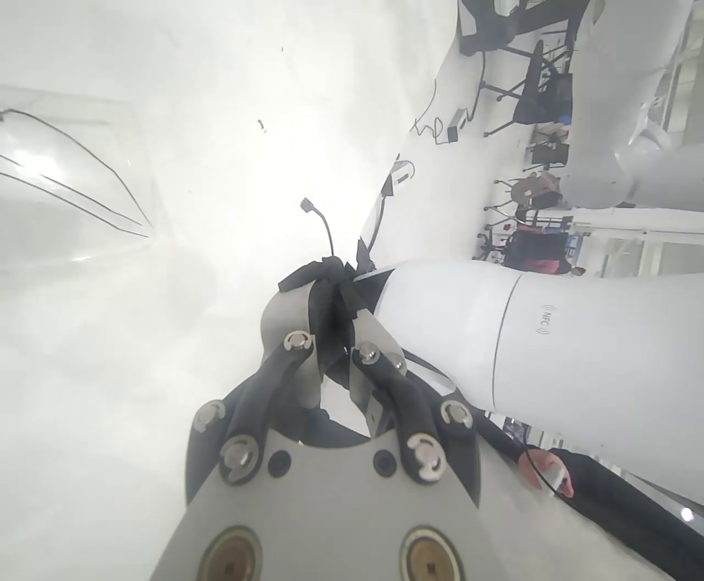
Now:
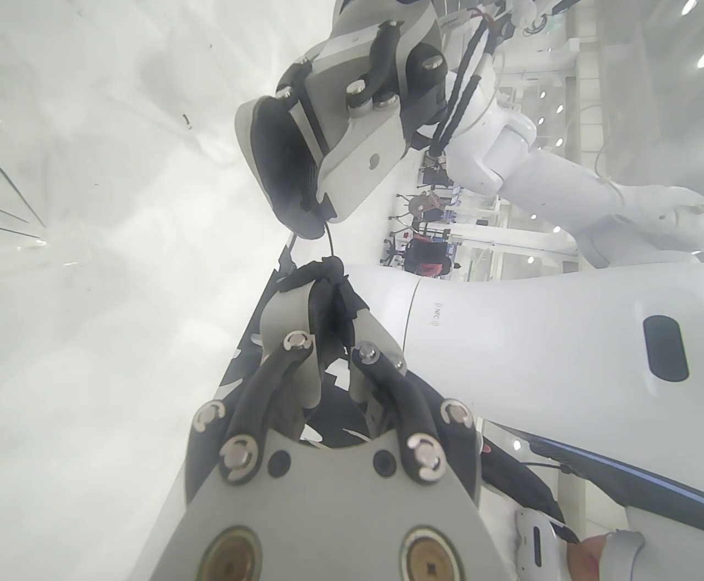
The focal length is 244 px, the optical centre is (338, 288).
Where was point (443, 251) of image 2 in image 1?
[561, 244]
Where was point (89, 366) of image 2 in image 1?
[187, 346]
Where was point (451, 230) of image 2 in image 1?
[575, 217]
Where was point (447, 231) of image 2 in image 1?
[569, 219]
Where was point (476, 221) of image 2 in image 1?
[616, 204]
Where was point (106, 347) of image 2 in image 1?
[199, 331]
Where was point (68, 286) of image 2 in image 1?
[171, 278]
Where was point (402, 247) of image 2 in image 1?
[502, 242]
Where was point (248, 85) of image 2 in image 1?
[318, 84]
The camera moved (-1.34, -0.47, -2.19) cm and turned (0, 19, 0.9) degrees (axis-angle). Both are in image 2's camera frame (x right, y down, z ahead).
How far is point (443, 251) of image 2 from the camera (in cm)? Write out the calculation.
In image 1: (561, 244)
Lens distortion: small
Without the rotation = (561, 244) rotated by (0, -19, -0.9) degrees = (443, 250)
Parallax in y = 250 - 251 = -1 px, too small to triangulate
Depth ~ 395.2 cm
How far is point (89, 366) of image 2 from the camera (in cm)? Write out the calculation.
In image 1: (187, 346)
Lens distortion: small
Without the rotation = (187, 346) rotated by (0, -19, -0.9) degrees = (41, 370)
Parallax in x = 41 - 89 = -48 px
Pixels from centre = 41 - 338 = -297 px
Depth = (focal length * move right - pixels from centre * move ahead) / parallax = (244 * (-1.34) - (-297) * (-2.19)) / (-48) = (-326.96 - 650.43) / (-48) = -977.39 / (-48) = 20.4 cm
